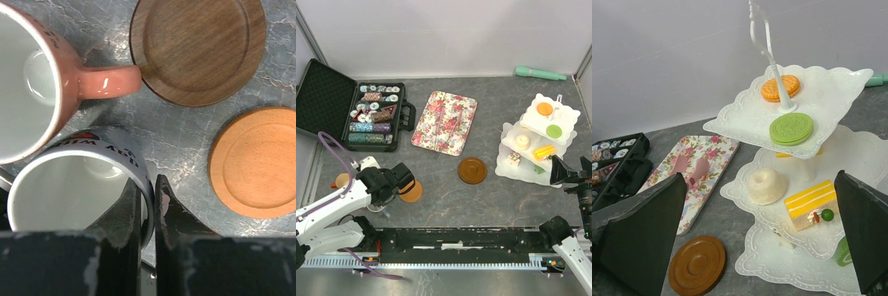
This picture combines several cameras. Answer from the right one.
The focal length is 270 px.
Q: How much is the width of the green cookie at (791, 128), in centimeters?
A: 4.5cm
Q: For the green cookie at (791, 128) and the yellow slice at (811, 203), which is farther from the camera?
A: The yellow slice
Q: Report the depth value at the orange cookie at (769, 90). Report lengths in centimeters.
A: 32.3cm
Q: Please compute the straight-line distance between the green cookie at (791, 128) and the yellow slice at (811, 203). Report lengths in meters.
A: 0.103m
